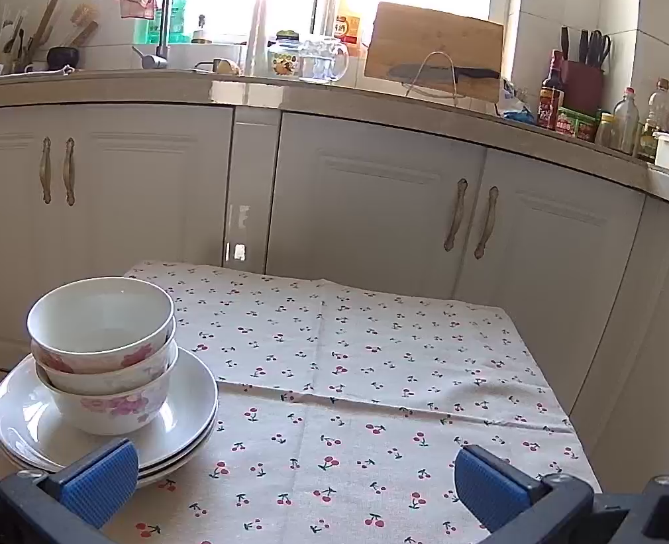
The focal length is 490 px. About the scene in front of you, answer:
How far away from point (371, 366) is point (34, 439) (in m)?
0.344

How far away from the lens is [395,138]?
879 mm

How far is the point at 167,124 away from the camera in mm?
875

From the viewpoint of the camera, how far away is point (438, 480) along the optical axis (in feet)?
1.199

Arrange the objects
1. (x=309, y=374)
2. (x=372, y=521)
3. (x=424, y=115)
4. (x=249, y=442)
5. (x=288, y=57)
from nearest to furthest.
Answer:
(x=372, y=521)
(x=249, y=442)
(x=309, y=374)
(x=424, y=115)
(x=288, y=57)

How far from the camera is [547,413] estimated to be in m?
0.472

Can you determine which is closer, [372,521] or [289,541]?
[289,541]

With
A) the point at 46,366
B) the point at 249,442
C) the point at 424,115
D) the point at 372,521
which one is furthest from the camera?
the point at 424,115

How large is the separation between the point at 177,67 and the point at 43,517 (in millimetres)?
1413

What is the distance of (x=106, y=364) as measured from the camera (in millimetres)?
283

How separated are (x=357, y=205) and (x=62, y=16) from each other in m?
1.133

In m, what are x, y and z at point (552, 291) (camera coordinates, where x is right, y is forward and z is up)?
(0.458, 0.965, -0.030)

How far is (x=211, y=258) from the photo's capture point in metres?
0.966

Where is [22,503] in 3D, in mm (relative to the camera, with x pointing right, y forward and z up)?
(-53, 65, -38)

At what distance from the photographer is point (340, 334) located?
58.1 centimetres

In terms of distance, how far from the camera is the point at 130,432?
0.334 meters

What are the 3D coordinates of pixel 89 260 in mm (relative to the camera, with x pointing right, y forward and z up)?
(-522, 970, 36)

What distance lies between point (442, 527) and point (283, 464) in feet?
0.434

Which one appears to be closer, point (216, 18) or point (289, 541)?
point (289, 541)

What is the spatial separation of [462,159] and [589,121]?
519 millimetres

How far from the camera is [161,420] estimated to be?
0.356 meters

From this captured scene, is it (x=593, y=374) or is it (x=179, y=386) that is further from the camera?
(x=593, y=374)

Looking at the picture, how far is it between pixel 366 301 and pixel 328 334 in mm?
123
